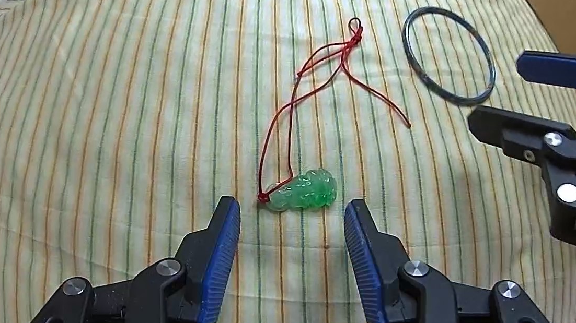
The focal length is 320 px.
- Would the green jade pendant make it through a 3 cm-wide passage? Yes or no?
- Yes
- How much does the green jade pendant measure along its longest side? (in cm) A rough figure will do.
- 3 cm
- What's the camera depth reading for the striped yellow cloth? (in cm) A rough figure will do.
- 13 cm
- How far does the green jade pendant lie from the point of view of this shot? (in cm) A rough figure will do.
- 14 cm
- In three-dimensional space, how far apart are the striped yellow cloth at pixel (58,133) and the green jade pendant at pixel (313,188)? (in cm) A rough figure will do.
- 13 cm
